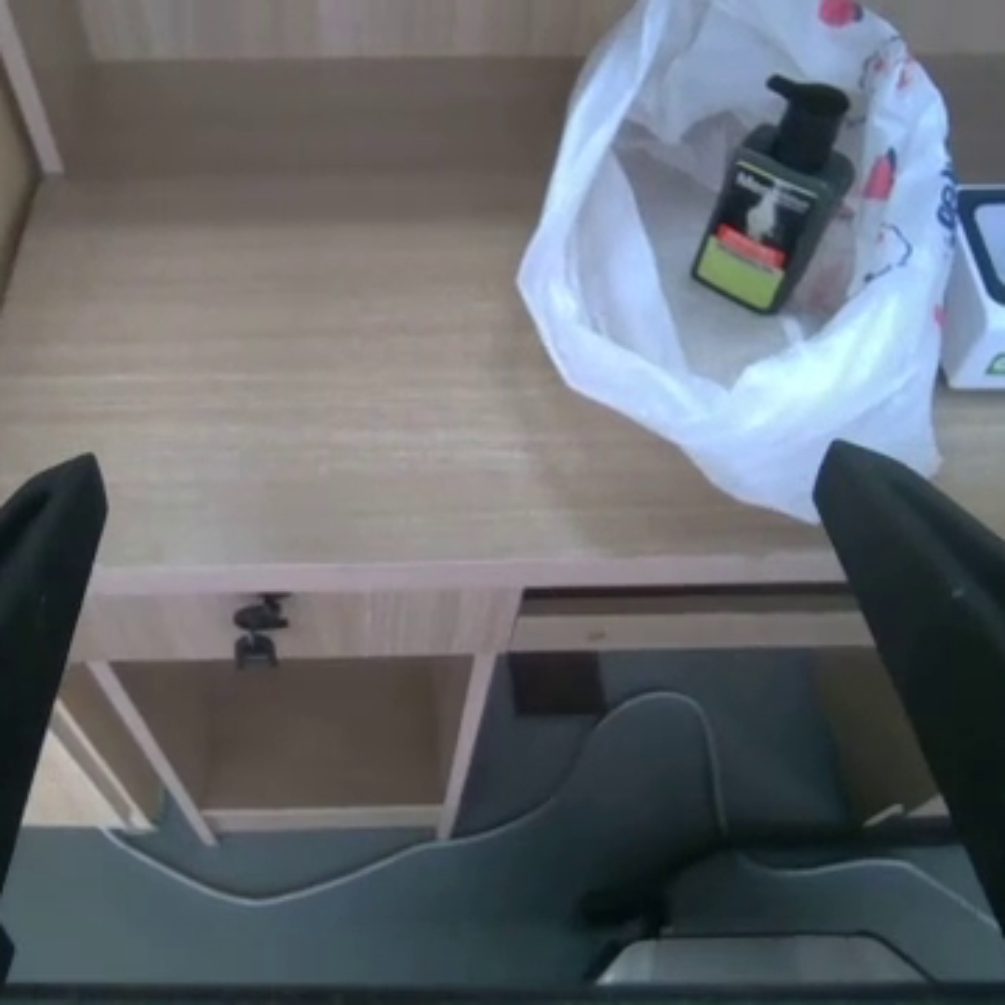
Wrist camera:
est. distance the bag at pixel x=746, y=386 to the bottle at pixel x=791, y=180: 163 millimeters
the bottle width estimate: 61 millimeters
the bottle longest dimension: 133 millimeters
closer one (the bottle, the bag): The bag
